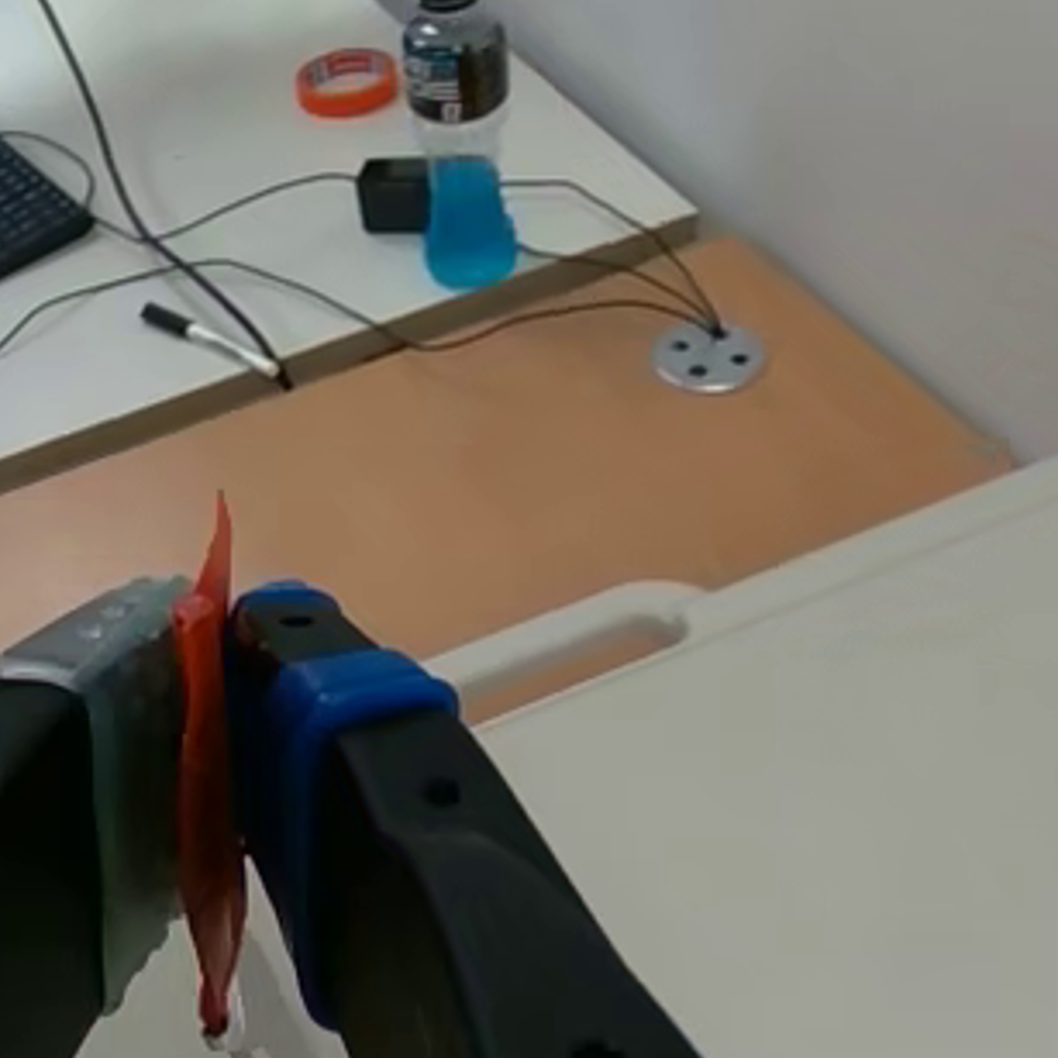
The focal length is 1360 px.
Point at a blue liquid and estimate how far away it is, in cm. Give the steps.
Location: (466, 239)
Opposite edges: (472, 160), (472, 287)
Span in the image = 287 − 160 = 127 px
Actual span ≈ 9.1 cm
Distance from the camera = focal length × actual span / span in the image = 1360 × 9.1 / 127 = 97.4 cm
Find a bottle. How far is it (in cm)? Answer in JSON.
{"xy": [453, 43], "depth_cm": 86.2}
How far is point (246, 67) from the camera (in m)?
1.284
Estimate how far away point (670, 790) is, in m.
0.442
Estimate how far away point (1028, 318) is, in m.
0.757
